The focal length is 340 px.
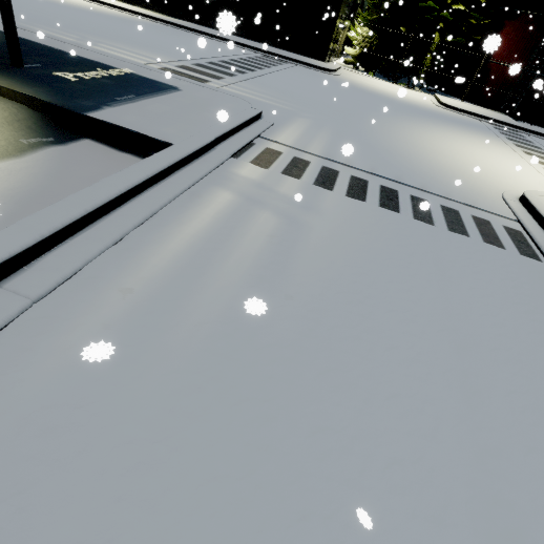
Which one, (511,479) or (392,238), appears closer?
(511,479)

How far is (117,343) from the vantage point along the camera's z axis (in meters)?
2.91

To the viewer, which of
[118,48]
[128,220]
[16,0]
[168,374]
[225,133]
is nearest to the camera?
[168,374]

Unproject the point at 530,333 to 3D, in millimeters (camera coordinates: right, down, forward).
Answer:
(3420, 819, 4556)

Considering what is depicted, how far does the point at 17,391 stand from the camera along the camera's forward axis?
2388mm

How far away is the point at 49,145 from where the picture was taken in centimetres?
580

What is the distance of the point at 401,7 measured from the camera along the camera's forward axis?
26235 mm

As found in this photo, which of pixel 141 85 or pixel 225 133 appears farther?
pixel 141 85

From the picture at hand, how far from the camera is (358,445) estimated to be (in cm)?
272

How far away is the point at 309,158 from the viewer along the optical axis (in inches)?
323

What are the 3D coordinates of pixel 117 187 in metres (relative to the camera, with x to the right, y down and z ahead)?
(-2.05, -1.11, 4.39)

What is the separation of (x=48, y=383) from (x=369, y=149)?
32.3 feet

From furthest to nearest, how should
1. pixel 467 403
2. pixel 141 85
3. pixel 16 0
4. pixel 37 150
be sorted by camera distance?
pixel 16 0
pixel 141 85
pixel 37 150
pixel 467 403

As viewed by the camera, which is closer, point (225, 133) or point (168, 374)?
point (168, 374)

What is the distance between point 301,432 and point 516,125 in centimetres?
2636

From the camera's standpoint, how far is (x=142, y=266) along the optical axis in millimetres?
3761

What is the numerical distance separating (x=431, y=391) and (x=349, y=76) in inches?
1041

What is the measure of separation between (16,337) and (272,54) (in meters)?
25.5

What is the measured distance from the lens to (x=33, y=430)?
2221mm

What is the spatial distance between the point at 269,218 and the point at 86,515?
4198 millimetres

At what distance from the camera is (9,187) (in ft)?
15.3

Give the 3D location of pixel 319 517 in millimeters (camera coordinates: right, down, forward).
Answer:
(318, 1654, 2249)

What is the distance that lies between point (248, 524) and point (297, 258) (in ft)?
10.2
